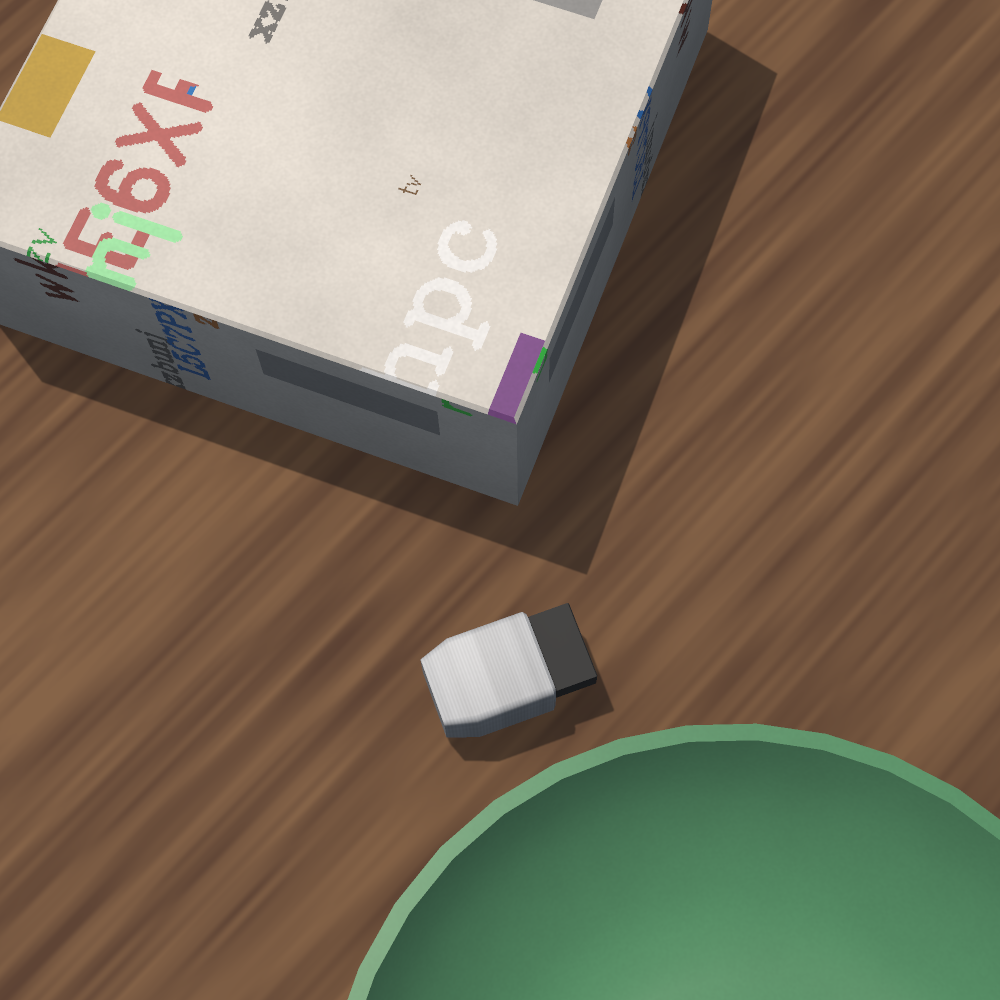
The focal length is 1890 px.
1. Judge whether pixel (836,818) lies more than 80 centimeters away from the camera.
No.
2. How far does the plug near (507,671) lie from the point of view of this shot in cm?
Roughly 35.5 centimeters.
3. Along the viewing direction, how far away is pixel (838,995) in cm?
34.3 centimeters or so.
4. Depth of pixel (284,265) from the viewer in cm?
I'd estimate 35.0 centimeters.
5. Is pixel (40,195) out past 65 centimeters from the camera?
No.
